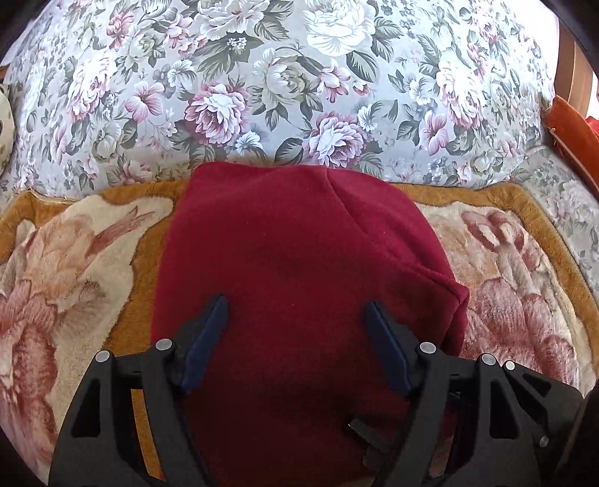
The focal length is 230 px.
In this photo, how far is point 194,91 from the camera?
0.222 meters

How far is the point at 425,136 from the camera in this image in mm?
272

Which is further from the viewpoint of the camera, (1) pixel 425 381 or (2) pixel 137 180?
(2) pixel 137 180

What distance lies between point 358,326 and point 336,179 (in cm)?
12.8

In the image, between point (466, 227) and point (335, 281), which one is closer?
point (335, 281)

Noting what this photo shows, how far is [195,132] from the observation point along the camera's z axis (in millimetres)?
246

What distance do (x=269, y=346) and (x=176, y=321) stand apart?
0.055 metres

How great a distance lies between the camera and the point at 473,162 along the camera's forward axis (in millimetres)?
289

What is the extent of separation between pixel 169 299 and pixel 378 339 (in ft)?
0.387

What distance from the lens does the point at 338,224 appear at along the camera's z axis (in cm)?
15.1

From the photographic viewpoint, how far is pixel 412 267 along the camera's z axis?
0.422 ft

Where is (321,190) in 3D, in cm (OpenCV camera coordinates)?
(1.9, -4.2, 17.7)

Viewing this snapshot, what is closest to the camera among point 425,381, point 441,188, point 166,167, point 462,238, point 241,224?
point 425,381

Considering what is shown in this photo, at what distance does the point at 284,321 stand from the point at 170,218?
185 millimetres

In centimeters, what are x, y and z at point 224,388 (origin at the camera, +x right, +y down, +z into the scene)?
(-3.6, 7.2, 9.6)

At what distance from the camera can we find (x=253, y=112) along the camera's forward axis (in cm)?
24.4

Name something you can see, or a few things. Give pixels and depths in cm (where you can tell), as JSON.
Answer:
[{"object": "large floral cushion", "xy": [300, 75], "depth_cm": 23.0}, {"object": "dark red fleece garment", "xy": [300, 262], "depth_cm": 13.5}, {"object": "plush blanket", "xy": [75, 262]}]

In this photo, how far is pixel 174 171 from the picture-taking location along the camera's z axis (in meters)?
0.269
